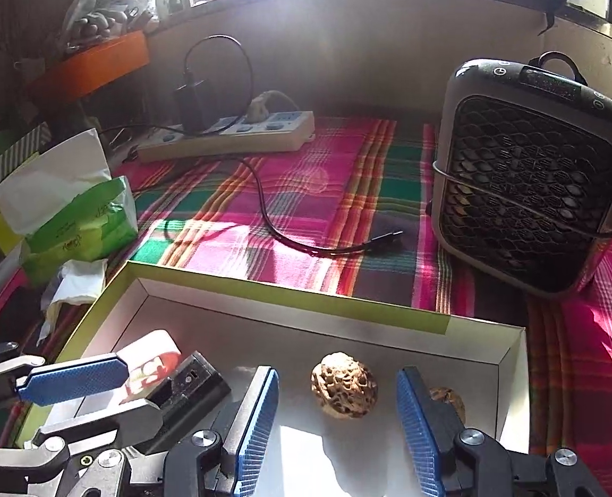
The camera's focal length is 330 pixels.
Q1. Work out how far point (591, 224) is from the camera's viewpoint. (Unit: m)
A1. 0.119 m

Q2. Work out how far point (451, 112) is from the camera's viewpoint. (Unit: m)
A2. 0.155 m

Q3. Need depth of point (452, 144) from the camera. (Unit: m)
A3. 0.162 m

Q4. Nearer to camera: point (419, 299), or point (341, 63)?
A4. point (419, 299)

